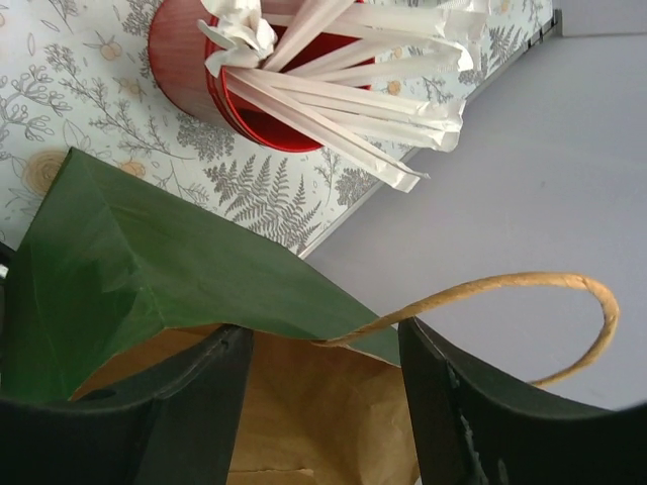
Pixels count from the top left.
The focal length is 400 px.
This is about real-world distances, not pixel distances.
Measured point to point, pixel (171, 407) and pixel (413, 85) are 48.5cm apart.
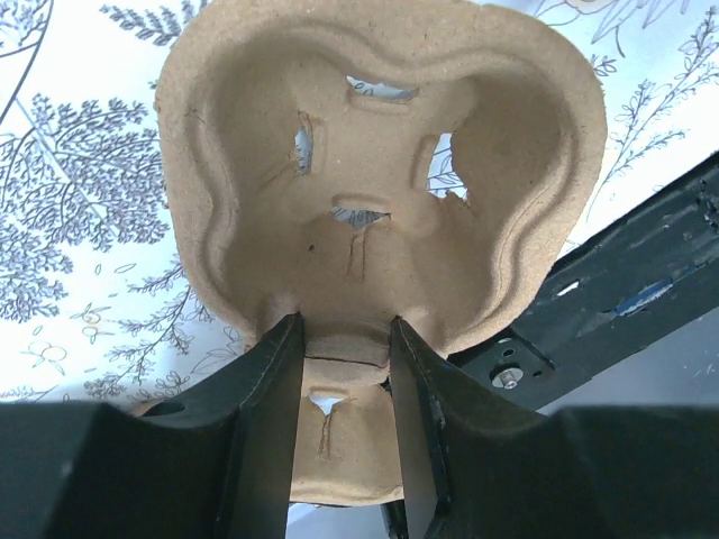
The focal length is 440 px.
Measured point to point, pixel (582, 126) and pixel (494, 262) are 4.0cm apart.
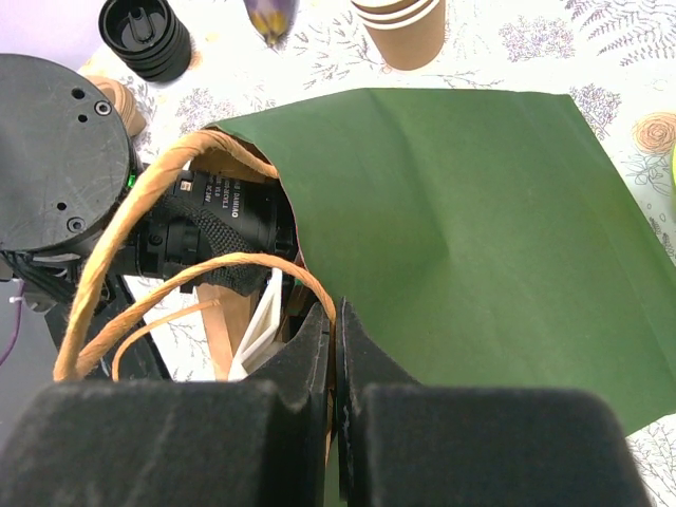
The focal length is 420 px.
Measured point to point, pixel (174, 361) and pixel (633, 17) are 56.9cm apart.
